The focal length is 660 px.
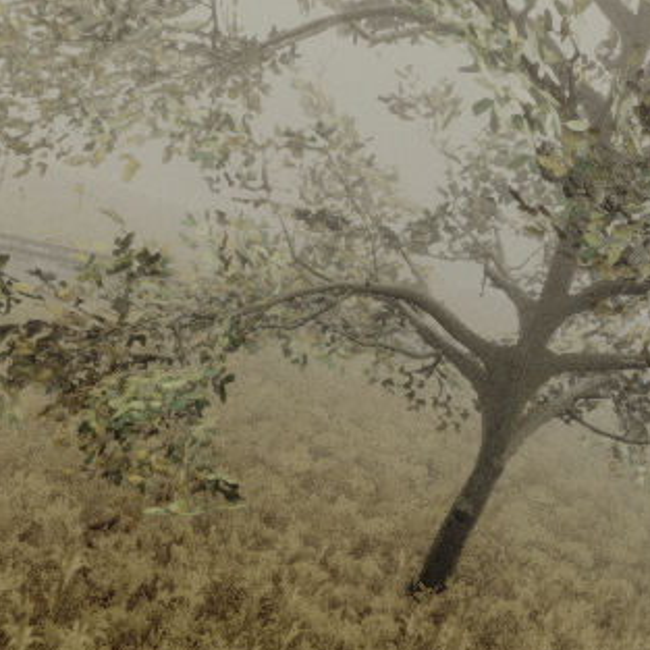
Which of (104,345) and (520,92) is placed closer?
(520,92)

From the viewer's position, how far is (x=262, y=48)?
877cm

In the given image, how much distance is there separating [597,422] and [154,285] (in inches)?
732

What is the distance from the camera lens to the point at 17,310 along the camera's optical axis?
15.5 m

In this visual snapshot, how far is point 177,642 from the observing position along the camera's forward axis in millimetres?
7077

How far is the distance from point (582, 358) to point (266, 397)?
8.14 m

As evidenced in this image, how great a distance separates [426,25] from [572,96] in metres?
2.42

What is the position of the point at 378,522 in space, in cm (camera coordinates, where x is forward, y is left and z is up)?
(1005, -90, -304)

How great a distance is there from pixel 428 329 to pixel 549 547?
502cm

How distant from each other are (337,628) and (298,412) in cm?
663

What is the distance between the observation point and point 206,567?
769cm

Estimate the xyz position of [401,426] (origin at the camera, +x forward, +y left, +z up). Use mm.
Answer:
(15575, -1933, -2441)

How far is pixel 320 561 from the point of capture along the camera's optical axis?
9.70m

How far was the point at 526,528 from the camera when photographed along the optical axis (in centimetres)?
1098

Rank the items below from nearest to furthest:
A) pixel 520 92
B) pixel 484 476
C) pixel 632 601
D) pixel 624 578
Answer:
pixel 520 92, pixel 484 476, pixel 632 601, pixel 624 578

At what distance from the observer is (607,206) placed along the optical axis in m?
4.82

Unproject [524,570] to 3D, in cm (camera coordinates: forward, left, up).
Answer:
(1011, -323, -393)

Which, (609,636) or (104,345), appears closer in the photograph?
(104,345)

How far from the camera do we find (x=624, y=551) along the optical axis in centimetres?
1141

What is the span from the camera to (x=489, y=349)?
28.2 feet

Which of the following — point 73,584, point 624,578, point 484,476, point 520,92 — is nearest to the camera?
point 520,92

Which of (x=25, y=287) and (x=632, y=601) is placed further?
(x=632, y=601)

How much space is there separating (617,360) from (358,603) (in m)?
4.58
